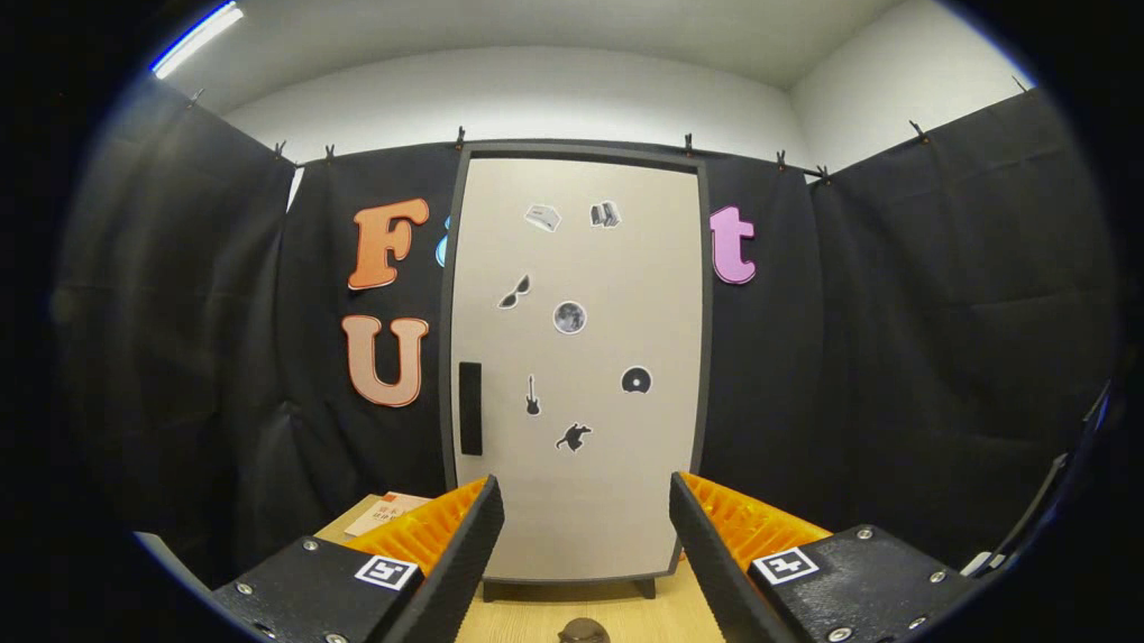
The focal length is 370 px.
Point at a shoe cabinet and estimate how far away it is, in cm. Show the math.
Pixel: (578, 357)
Edges: (441, 351), (707, 378)
Span in pixels = √((707 − 441)² + (378 − 351)²) = 267 px
Actual span ≈ 35.5 cm
Depth = focal length × actual span / span in pixels = 370 × 35.5 / 267 = 49.2 cm
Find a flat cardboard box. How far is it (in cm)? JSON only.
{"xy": [385, 513], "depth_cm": 61.3}
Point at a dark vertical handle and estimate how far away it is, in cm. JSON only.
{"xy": [469, 407], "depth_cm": 43.7}
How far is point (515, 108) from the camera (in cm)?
124.9
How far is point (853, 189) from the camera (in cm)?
86.5
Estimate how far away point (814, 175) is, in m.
1.06
